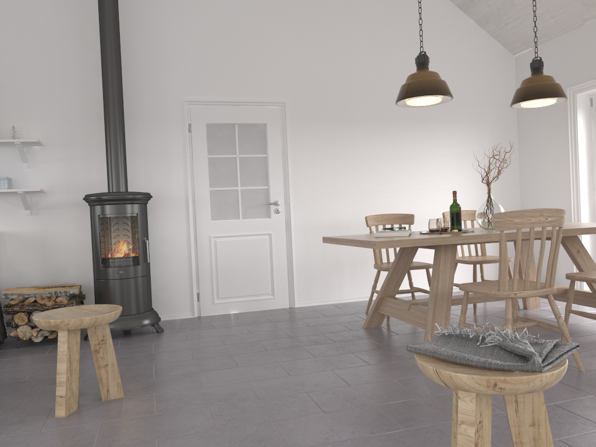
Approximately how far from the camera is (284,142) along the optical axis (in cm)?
518

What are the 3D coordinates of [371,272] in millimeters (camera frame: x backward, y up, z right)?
(-5441, -518, 776)

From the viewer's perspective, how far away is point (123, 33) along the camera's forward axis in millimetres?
4748

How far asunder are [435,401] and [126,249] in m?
2.75

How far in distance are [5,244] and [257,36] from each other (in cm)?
301

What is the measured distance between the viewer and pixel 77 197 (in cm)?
464

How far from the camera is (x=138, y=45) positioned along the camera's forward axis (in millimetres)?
4783

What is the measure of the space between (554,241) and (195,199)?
10.5 feet

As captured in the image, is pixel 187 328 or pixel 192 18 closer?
pixel 187 328

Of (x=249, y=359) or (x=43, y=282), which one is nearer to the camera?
(x=249, y=359)

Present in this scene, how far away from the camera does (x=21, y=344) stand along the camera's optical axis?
162 inches

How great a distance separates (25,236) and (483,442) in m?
4.25

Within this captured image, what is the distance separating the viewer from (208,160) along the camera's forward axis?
4.99m

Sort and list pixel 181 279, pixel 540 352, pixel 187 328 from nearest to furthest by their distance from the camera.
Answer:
pixel 540 352 → pixel 187 328 → pixel 181 279

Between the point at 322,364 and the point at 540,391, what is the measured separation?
181 centimetres

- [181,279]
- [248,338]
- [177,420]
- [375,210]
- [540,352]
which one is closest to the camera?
[540,352]

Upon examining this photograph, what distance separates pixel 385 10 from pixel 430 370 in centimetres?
484

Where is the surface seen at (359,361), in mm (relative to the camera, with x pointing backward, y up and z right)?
(-3218, -858, 383)

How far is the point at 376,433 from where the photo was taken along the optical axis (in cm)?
216

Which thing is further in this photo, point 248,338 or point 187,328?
point 187,328

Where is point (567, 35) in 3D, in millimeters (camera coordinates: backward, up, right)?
(-5177, 1883, 2706)

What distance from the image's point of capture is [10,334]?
3954 mm

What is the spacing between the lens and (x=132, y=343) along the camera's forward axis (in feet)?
13.1
